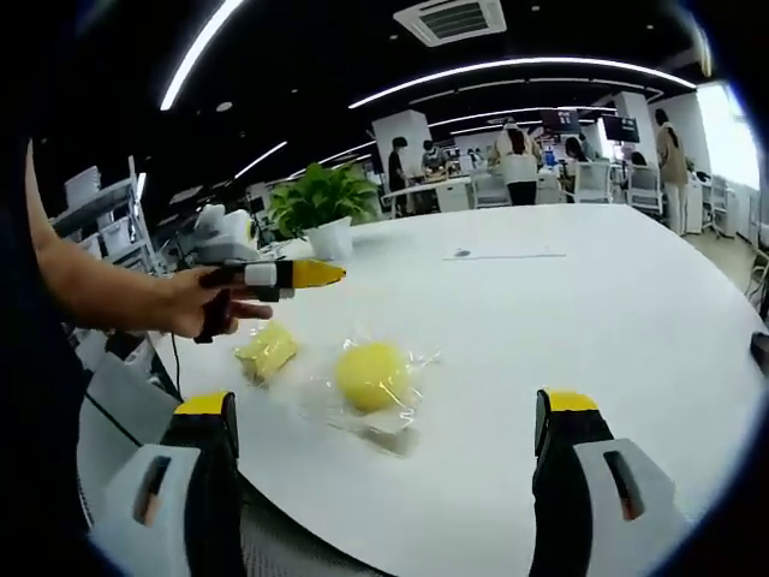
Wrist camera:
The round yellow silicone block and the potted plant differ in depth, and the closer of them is the round yellow silicone block.
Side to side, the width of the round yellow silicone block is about 3.0 in.
